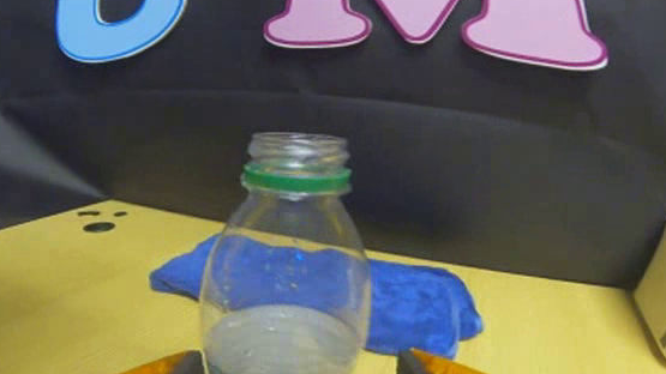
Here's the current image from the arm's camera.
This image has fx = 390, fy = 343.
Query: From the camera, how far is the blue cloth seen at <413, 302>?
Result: 36.0 cm
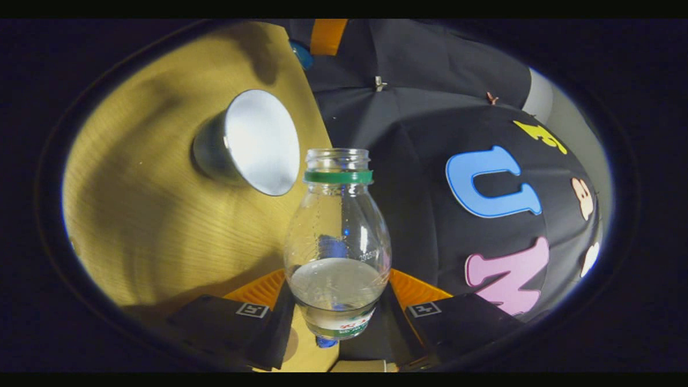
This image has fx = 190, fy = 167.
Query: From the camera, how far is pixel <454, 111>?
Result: 46.9 cm
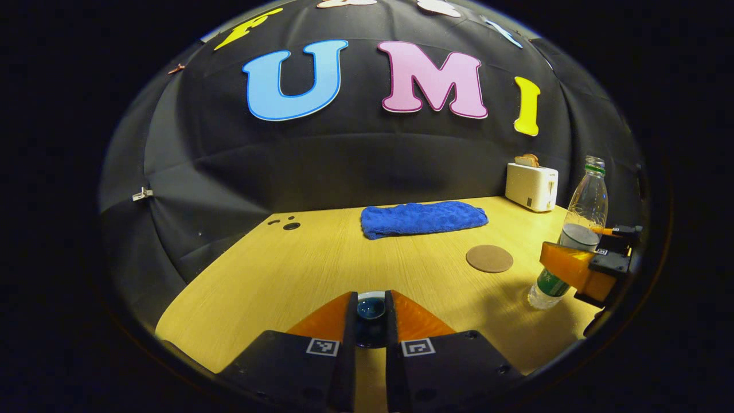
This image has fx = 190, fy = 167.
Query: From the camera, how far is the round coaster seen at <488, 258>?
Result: 27.5 cm
